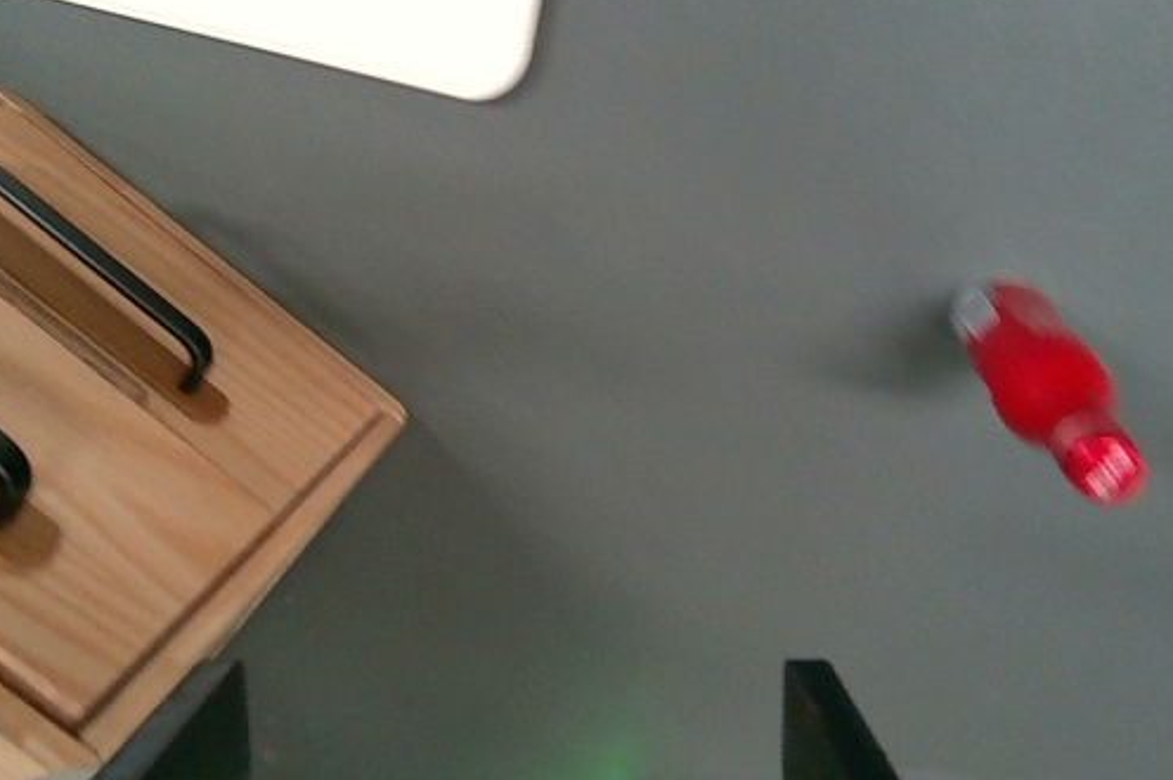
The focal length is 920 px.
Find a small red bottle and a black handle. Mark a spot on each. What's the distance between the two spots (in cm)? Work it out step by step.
Small red bottle: at (1048, 381), depth ≈ 40.6 cm
Black handle: at (8, 464), depth ≈ 35.1 cm
Gap in the image plane ≈ 43.4 cm
Depth gap = 40.6 - 35.1 = 5.5 cm
Straight-line distance = √(gap in the image plane² + depth gap²) = √(43.4² + 5.5²) = 43.7 cm
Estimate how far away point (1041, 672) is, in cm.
60.9
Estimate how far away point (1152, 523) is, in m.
0.556
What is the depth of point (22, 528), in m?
0.368
